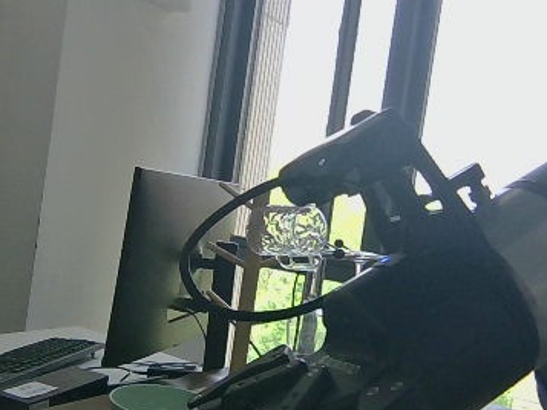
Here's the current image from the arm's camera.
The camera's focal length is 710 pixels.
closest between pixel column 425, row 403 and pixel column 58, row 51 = pixel column 425, row 403
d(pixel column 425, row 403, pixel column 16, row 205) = 234 centimetres
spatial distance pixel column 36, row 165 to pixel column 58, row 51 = 39 centimetres
